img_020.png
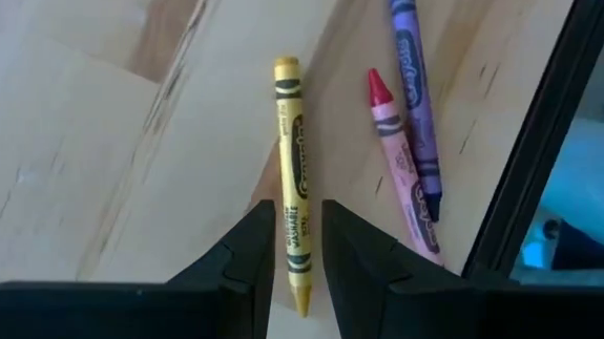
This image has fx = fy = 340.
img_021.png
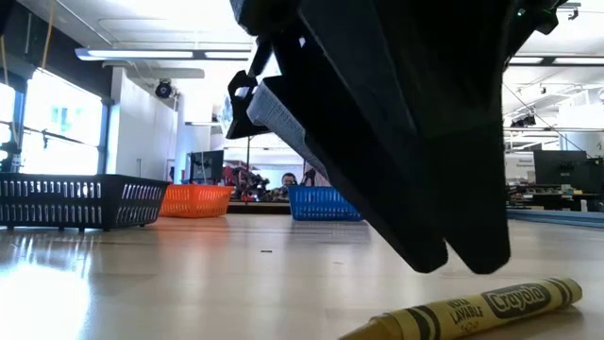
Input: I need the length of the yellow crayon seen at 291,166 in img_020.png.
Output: About 9.3 cm.
